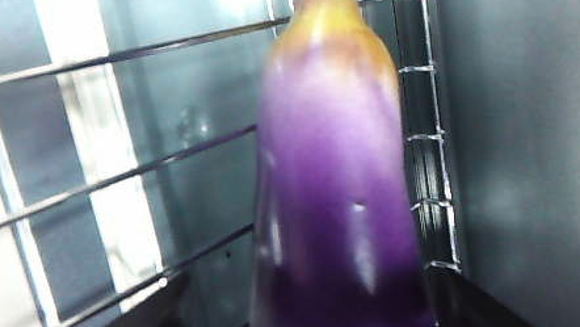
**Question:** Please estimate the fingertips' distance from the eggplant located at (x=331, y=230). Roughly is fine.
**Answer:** Approximately 2 cm

